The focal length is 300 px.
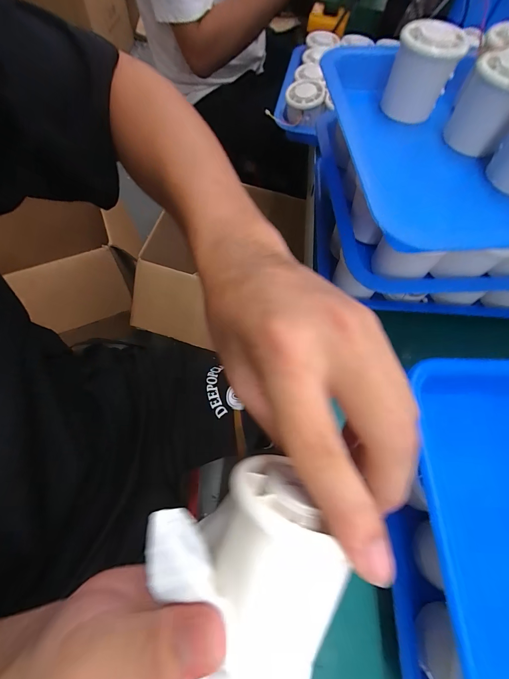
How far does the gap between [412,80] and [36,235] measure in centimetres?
88.6

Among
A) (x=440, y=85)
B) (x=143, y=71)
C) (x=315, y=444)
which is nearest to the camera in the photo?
(x=315, y=444)

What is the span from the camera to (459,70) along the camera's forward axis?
27.2 centimetres

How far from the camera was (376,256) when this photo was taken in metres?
0.293

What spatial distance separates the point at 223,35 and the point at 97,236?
53.8cm

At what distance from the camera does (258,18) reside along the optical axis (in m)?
0.610

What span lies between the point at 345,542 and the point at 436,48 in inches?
14.94

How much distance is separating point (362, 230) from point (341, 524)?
0.284 metres

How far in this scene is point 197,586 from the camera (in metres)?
0.111

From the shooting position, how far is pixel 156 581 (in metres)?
0.118

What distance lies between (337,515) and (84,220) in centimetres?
89.0

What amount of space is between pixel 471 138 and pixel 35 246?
954 mm

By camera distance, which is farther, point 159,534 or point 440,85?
point 440,85

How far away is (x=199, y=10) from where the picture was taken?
2.017 ft

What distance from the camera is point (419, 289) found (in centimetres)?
26.0

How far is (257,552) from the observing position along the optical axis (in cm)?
10.5

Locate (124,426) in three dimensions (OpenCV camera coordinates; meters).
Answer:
(-0.163, 0.109, 0.375)

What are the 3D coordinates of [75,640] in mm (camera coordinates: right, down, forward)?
(-68, 114, 114)

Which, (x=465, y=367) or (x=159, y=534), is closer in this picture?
(x=159, y=534)

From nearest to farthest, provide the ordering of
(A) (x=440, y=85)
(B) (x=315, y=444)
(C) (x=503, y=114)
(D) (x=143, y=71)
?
(B) (x=315, y=444), (D) (x=143, y=71), (C) (x=503, y=114), (A) (x=440, y=85)

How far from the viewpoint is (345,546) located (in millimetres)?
96

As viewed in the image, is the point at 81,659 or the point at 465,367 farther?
the point at 465,367

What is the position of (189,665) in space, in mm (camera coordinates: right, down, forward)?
(-22, 109, 100)
